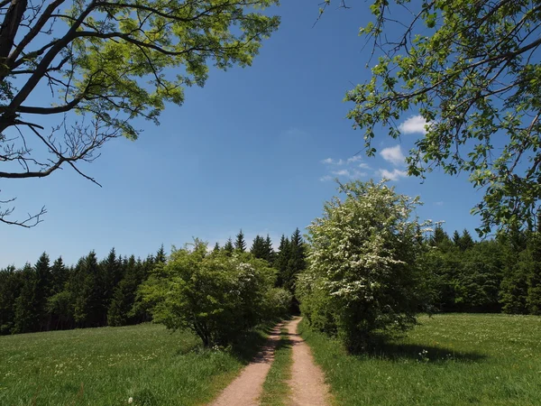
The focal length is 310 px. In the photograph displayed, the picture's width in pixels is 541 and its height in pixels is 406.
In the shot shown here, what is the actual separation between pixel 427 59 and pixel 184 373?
11588mm

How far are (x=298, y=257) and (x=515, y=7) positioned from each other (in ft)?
253

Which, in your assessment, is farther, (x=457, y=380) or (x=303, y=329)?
(x=303, y=329)

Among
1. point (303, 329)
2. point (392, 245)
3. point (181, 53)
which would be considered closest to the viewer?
point (181, 53)

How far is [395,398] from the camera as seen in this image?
25.9ft

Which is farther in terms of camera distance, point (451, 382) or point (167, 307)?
point (167, 307)

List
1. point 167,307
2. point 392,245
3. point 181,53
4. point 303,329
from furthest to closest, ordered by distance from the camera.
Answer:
point 303,329 > point 167,307 > point 392,245 > point 181,53

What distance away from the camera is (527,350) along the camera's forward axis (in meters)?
15.6

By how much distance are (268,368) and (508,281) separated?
6905 cm

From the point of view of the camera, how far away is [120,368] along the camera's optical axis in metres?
12.5

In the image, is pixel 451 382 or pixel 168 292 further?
pixel 168 292

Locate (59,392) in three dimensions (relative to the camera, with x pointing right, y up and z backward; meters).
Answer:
(-5.76, -5.17, -8.42)

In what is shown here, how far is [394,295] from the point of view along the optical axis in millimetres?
13859

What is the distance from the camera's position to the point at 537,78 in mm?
4156

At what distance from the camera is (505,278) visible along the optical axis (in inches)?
2539

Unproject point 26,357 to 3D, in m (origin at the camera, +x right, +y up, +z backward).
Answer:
(-15.87, -10.06, -20.09)

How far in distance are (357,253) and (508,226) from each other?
373 inches

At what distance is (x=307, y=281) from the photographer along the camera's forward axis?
63.0 ft

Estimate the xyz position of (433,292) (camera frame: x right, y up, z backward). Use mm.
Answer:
(7562, -4168, -14352)

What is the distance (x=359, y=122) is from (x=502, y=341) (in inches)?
863

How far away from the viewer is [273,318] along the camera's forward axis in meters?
49.2

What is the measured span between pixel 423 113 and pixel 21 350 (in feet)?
105

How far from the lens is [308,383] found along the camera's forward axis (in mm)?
11688
